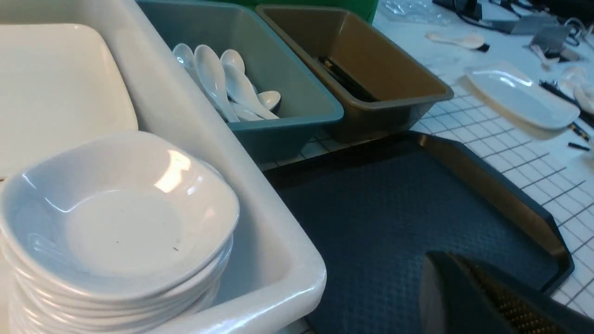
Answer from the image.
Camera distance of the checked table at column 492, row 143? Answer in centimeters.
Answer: 76.8 cm.
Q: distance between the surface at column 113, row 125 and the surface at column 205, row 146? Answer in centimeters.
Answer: 13.0 cm.
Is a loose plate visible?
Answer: Yes.
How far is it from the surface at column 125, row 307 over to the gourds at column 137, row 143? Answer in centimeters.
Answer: No gourds in this image.
